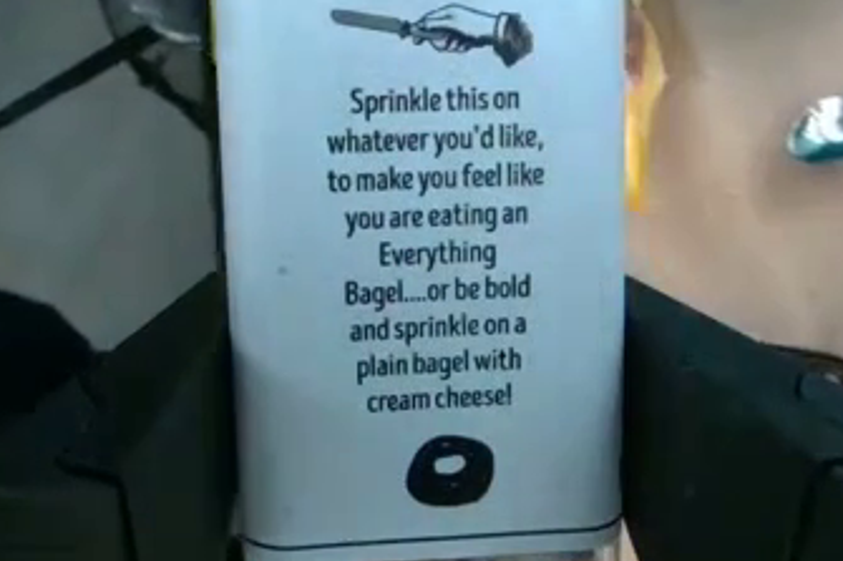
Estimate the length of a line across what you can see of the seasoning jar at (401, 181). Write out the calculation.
Real span ≈ 4.1 cm
Endpoints: (222, 181), (620, 181)
Span in the image = 620 - 222 = 398 px
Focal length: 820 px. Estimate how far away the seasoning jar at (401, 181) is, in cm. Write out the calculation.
Depth = focal length * real span / span in the image = 820 * 4.1 / 398 = 8.4 cm
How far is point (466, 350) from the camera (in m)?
0.086
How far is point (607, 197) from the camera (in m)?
0.086
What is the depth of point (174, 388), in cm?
7.3
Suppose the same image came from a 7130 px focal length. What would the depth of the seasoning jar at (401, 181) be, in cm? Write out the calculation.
Depth = focal length * real span / span in the image = 7130 * 4.1 / 398 = 73.4 cm
